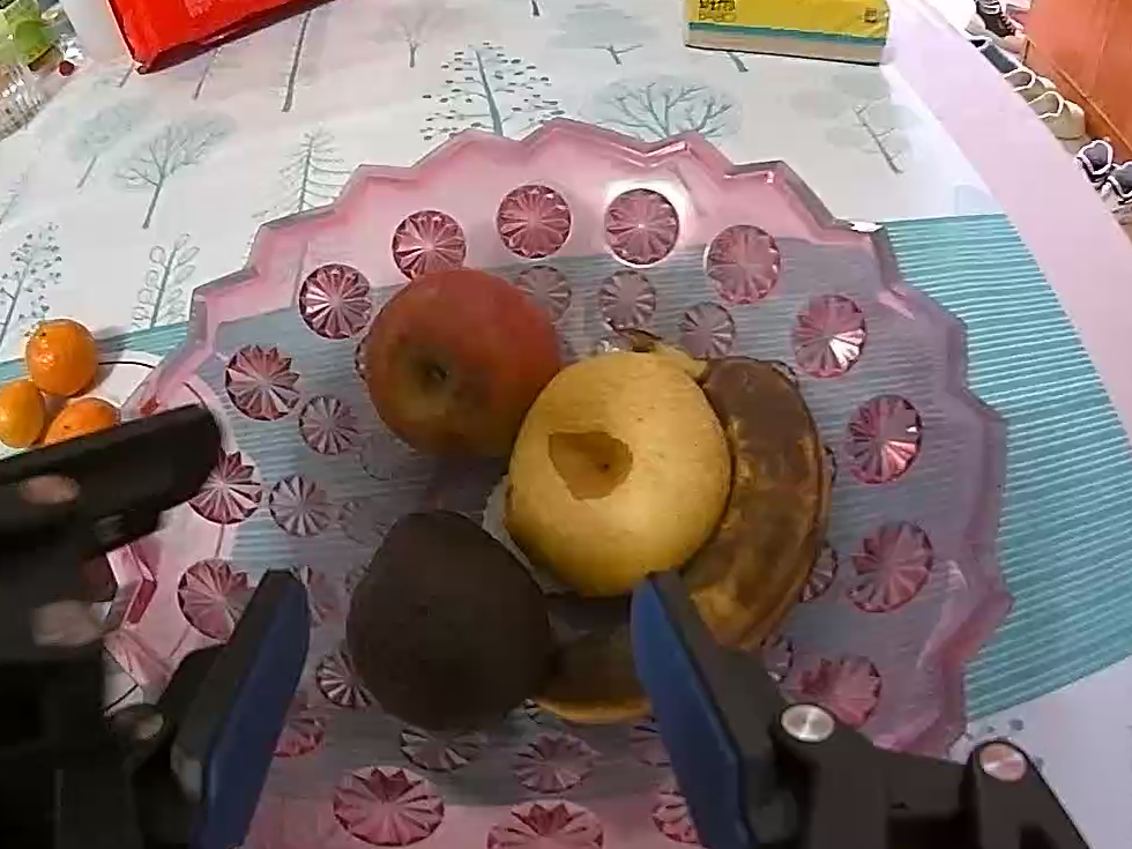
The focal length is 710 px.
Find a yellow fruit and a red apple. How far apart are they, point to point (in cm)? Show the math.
Yellow fruit: pixel (617, 489), depth ≈ 18.8 cm
Red apple: pixel (456, 352), depth ≈ 22.2 cm
Gap across the image ≈ 5.9 cm
Depth gap = 22.2 - 18.8 = 3.4 cm
Straight-line distance = sqrt(gap across the image^2 + depth gap^2) = sqrt(5.9^2 + 3.4^2) = 6.8 cm
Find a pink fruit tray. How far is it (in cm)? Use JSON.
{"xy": [496, 843], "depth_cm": 15.3}
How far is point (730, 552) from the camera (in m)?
0.18
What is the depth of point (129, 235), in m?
0.40
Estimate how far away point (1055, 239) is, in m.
0.27
